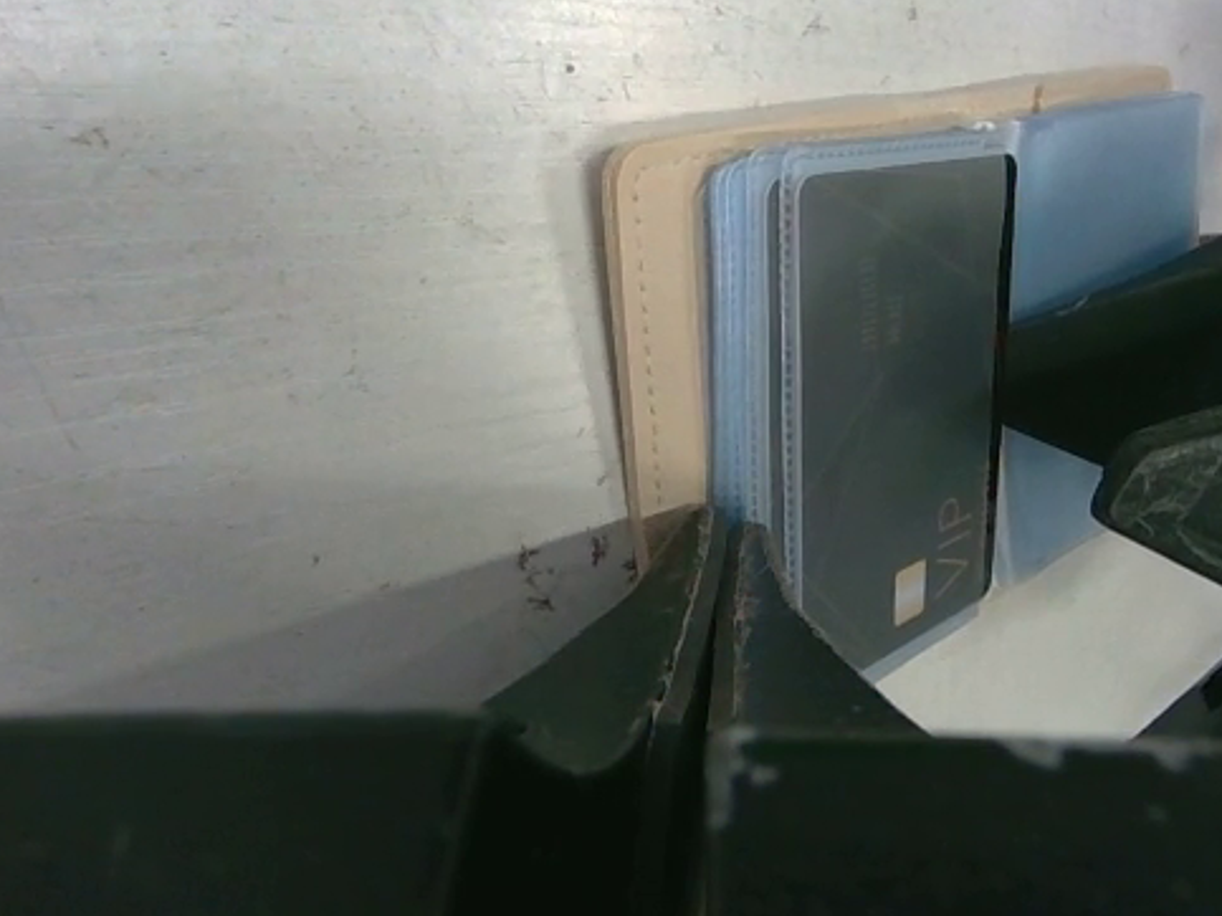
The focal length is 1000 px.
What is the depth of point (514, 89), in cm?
11.9
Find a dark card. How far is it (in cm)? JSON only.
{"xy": [901, 244], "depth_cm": 15.8}
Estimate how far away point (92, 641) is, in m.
0.098
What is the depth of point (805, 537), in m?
0.157
